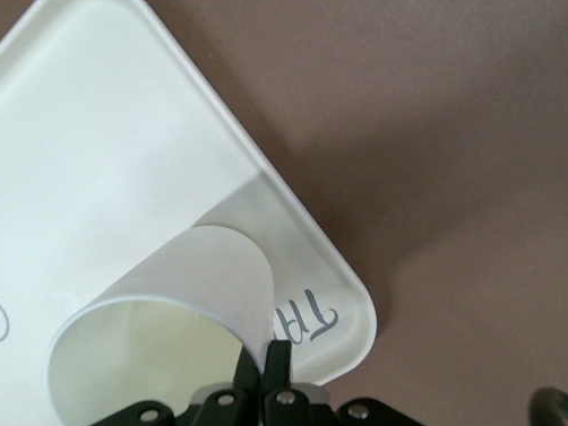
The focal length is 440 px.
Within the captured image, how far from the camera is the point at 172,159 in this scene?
20.6cm

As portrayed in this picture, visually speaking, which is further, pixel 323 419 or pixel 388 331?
pixel 388 331

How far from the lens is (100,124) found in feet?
0.68

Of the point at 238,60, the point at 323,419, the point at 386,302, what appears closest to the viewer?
the point at 323,419

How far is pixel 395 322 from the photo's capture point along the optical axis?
0.708 feet

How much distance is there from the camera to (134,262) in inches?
9.02

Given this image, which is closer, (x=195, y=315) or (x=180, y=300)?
(x=180, y=300)

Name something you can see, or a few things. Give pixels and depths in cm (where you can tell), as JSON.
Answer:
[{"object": "cup wall", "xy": [172, 307]}, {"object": "tray", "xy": [79, 133], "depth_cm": 21.1}]

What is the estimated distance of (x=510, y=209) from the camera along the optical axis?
189 millimetres

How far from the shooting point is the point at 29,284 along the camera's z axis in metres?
0.25

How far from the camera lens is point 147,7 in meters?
0.18

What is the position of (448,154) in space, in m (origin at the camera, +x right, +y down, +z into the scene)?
(0.071, -0.025, 0.187)

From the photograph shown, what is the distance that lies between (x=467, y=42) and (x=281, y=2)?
0.08m

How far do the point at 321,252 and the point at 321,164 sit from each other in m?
0.04

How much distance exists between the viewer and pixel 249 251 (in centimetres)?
19.4

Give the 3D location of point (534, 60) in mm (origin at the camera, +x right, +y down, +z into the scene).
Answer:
(100, -61, 169)

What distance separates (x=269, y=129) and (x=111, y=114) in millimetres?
75

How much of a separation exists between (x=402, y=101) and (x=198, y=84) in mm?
88
